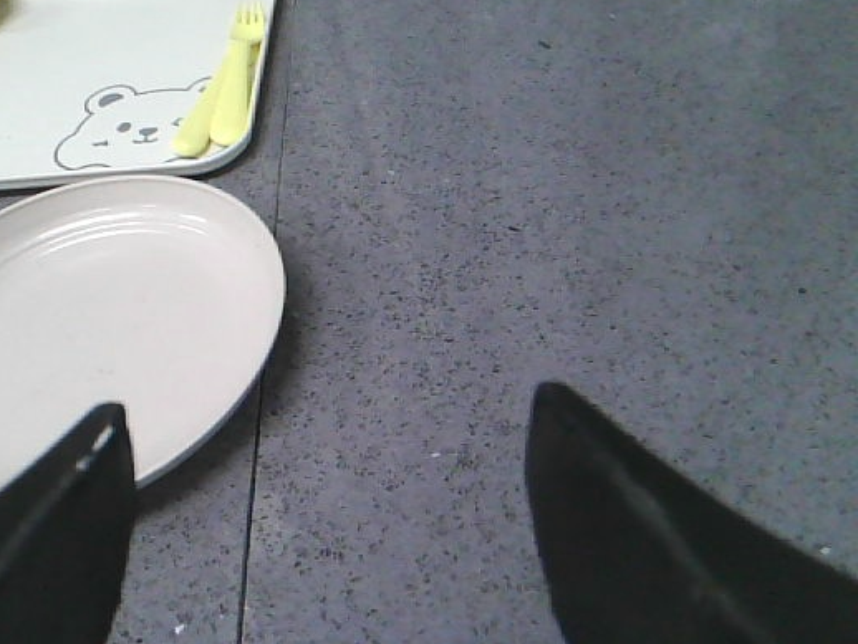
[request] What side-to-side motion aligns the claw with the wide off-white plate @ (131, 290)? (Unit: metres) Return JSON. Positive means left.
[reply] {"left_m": 0.102}
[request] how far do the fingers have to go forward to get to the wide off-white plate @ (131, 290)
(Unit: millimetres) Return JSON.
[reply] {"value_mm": 277}
